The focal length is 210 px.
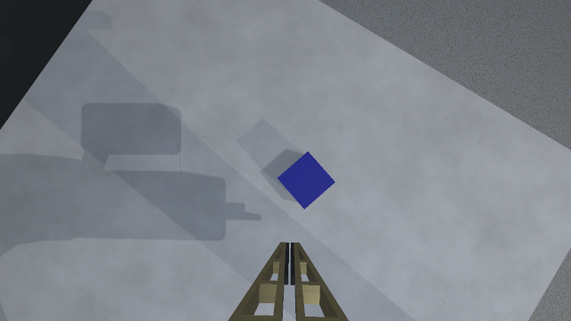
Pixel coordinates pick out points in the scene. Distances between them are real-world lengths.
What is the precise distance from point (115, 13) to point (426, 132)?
0.331 metres

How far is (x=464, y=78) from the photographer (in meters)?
1.110

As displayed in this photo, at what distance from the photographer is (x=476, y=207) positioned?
0.640 ft

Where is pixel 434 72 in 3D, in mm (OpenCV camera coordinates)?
(143, -85, 203)

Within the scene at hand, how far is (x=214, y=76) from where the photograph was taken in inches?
8.20

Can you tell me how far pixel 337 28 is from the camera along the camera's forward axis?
0.208m

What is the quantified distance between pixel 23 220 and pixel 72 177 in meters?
0.062

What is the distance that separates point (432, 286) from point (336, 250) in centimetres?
9.2

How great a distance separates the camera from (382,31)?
1.136 m

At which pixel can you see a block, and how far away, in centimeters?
[306,180], 16.8 centimeters

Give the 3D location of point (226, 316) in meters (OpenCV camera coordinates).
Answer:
(-0.055, 0.145, 0.195)

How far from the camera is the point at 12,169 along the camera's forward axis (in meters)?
0.208

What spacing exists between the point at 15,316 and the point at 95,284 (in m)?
0.082

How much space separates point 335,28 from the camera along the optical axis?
20.8cm

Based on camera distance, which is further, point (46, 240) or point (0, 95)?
point (0, 95)

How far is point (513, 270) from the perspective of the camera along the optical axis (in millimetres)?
191

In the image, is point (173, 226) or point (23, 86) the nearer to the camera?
point (173, 226)
